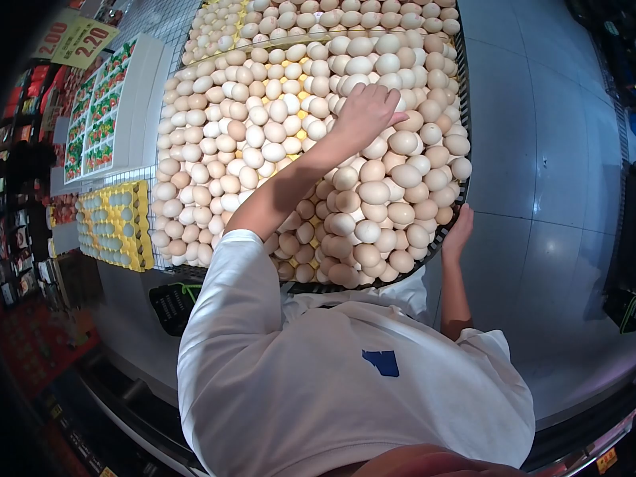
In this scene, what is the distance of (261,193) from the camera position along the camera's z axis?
0.354 metres

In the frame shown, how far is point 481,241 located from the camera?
1325 millimetres

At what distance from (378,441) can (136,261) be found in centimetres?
79.3

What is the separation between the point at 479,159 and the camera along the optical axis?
1.065 m

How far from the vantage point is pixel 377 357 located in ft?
0.846

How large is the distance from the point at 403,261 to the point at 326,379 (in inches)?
12.86

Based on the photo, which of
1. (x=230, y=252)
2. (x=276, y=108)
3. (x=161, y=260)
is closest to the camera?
(x=230, y=252)

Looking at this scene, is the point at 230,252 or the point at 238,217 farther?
the point at 238,217

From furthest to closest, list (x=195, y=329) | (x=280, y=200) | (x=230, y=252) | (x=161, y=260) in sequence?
(x=161, y=260), (x=280, y=200), (x=230, y=252), (x=195, y=329)

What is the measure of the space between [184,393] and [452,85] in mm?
666

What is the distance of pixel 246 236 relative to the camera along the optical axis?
1.114ft

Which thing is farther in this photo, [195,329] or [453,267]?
[453,267]

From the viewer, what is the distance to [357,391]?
185 millimetres

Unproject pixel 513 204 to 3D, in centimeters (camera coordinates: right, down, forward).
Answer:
(114.6, -21.7, 109.4)

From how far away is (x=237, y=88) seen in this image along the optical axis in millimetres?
461

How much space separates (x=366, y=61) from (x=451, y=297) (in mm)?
472

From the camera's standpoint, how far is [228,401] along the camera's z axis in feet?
0.494

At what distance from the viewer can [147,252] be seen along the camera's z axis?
68.3 cm

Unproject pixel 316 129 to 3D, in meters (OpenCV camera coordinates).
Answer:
(-0.008, -0.222, 0.464)

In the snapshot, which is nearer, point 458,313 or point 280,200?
point 280,200

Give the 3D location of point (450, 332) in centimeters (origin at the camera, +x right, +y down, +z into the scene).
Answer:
(24.7, 18.1, 39.0)

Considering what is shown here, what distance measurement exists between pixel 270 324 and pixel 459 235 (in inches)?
14.47

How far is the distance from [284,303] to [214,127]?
1.499 ft
